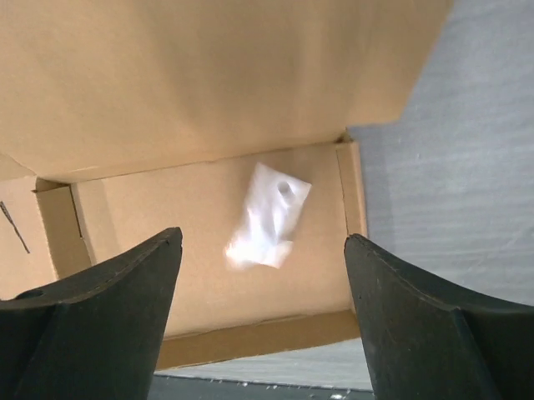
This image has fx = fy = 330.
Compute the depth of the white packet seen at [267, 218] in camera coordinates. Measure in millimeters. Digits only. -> 254
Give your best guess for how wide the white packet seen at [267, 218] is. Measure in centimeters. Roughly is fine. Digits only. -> 4
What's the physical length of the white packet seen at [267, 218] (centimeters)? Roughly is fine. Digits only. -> 8
